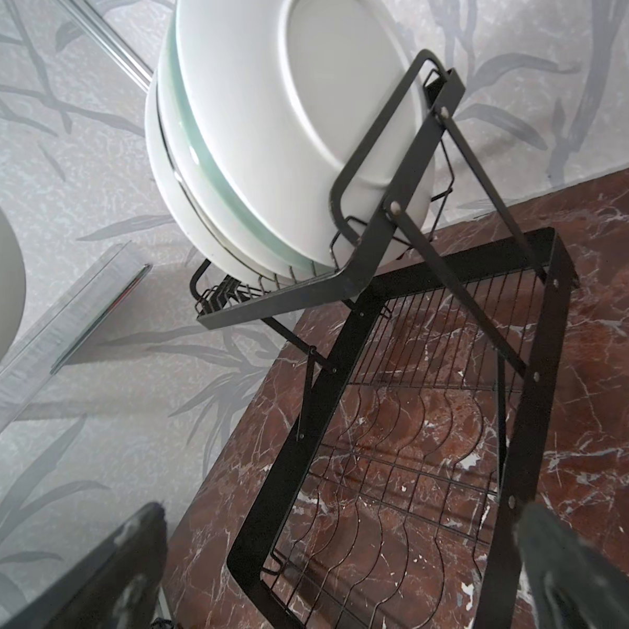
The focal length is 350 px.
- In the gripper frame, how far must I translate up or down so I'm aligned with the white plate at (290, 68) (centimeters)?
- 11.2 cm up.
- The gripper needs to line up with the white plate at (290, 68); what side-to-side move does that take (centimeters)?
- 2.7 cm left.
- With 6.8 cm more along my pointing direction, would I still be short of the white plate at (290, 68)?
- Yes.
